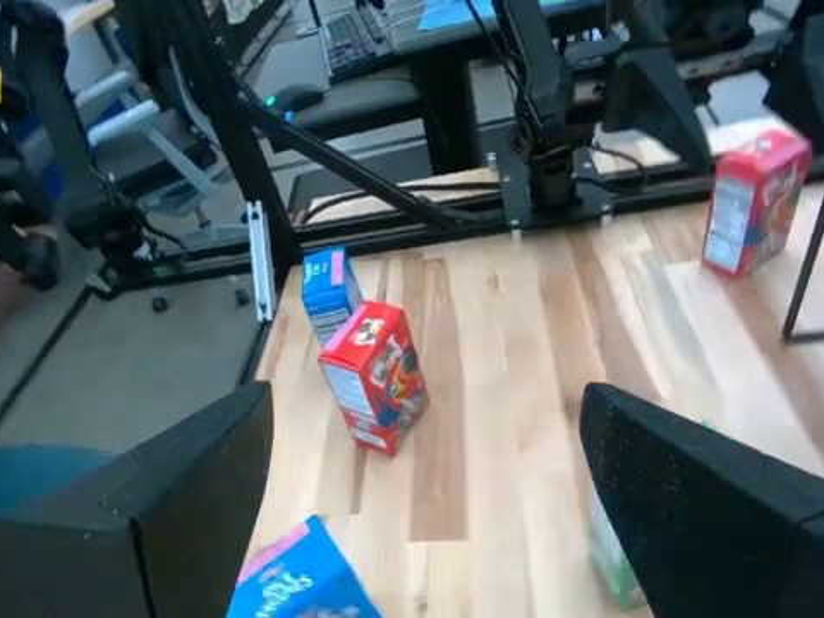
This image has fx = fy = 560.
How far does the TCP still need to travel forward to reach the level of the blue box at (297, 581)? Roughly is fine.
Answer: 0.14m
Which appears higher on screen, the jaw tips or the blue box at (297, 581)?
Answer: the jaw tips
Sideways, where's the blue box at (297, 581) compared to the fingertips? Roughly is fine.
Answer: left by 0.06m
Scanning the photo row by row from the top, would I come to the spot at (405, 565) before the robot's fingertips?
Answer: no
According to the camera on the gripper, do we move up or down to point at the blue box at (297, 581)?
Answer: down
